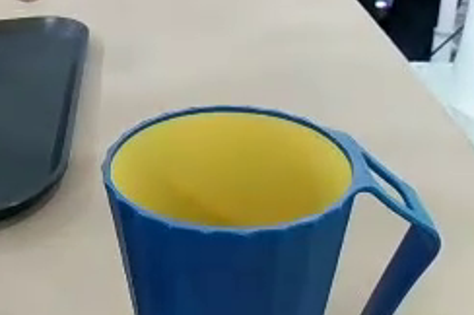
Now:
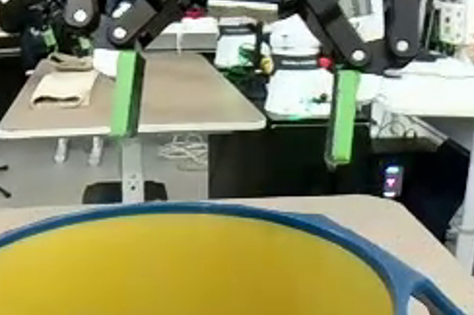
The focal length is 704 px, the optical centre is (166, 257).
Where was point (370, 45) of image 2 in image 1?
out of view
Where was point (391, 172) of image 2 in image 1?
out of view
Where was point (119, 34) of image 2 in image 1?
out of view
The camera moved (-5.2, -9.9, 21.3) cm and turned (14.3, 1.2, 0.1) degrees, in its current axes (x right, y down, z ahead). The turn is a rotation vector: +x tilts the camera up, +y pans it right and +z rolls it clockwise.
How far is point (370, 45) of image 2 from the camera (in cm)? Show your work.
Match in image 1: out of view, so can't triangulate
Depth by eye ≈ 28.1 cm
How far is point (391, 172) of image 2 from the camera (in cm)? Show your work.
Match in image 1: out of view, so can't triangulate
Depth by eye ≈ 259.9 cm
